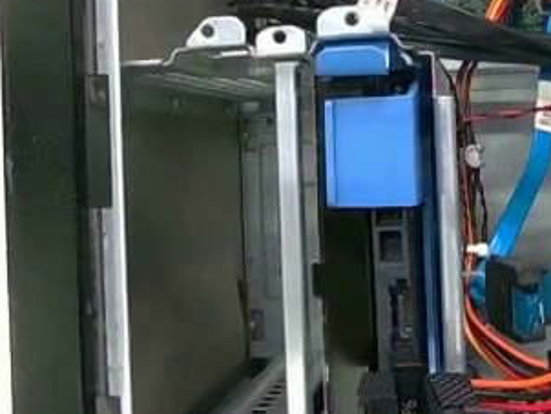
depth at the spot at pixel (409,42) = 24.2 centimetres
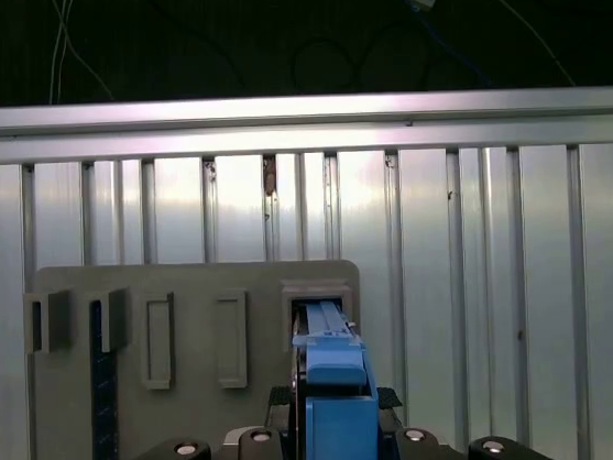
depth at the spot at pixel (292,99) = 28.7 centimetres
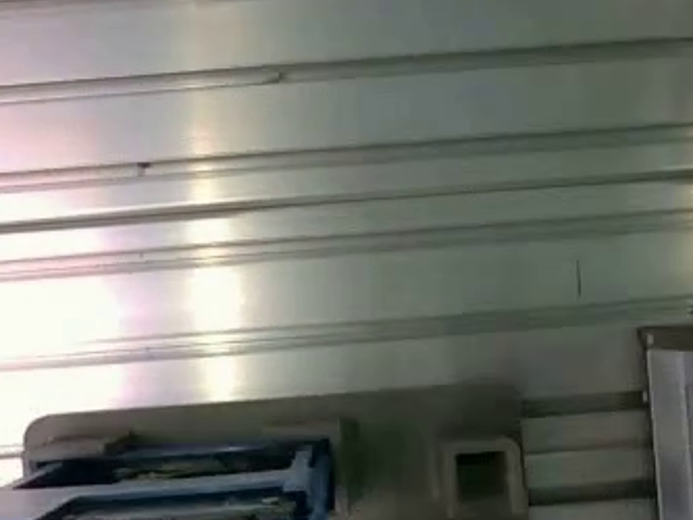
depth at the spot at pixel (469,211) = 37.6 centimetres
